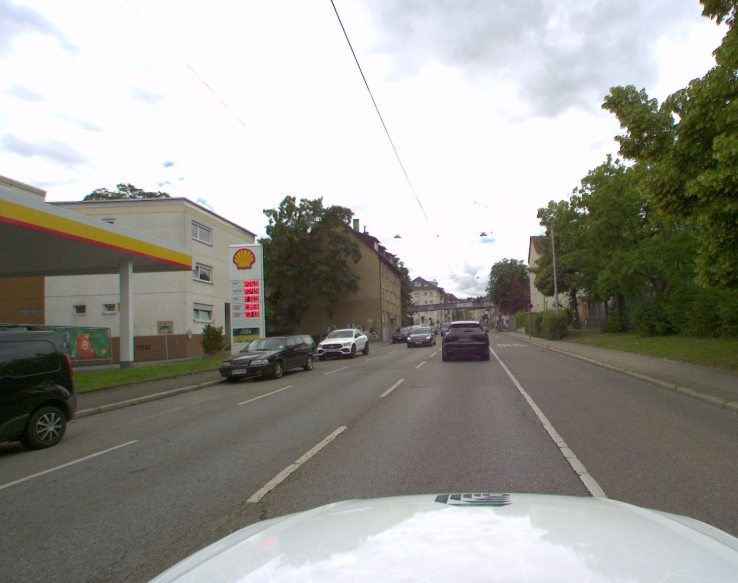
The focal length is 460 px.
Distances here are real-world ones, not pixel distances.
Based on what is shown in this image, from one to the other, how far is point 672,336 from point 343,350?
1614 centimetres

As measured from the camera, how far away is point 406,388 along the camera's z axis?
36.5 feet

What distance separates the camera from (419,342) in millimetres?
33321

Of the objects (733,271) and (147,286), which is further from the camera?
(147,286)

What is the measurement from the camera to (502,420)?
6873 mm

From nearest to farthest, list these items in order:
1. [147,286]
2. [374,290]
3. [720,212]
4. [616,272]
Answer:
[720,212]
[616,272]
[147,286]
[374,290]

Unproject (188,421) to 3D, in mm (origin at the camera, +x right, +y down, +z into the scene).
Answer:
(-3199, 2379, 9179)

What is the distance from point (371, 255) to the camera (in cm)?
5402

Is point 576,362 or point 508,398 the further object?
point 576,362

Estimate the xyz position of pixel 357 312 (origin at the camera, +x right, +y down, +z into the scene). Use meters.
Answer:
(-0.84, 2.49, 53.79)

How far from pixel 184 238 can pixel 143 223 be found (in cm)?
263

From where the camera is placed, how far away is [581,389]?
30.2 feet

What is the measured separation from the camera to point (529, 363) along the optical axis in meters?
15.8

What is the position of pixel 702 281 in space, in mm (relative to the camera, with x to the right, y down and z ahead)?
(9117, -322, 10941)

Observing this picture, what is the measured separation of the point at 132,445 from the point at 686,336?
1993cm

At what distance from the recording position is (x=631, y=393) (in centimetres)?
837

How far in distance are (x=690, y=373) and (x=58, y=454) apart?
12.2 metres

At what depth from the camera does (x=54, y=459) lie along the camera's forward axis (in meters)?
7.14

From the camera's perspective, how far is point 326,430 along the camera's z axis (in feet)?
22.7

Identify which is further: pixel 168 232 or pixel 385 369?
pixel 168 232

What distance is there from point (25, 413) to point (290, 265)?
43.6 metres

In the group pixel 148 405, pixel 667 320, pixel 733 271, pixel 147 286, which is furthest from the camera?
pixel 147 286

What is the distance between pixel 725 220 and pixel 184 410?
39.4ft
